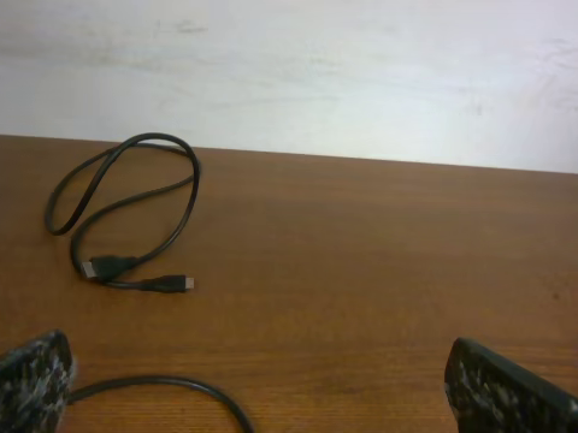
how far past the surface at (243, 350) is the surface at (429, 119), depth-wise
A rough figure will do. 331 millimetres.
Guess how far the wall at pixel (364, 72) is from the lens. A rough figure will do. 577 millimetres.
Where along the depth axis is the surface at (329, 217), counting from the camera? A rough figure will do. 482 millimetres.
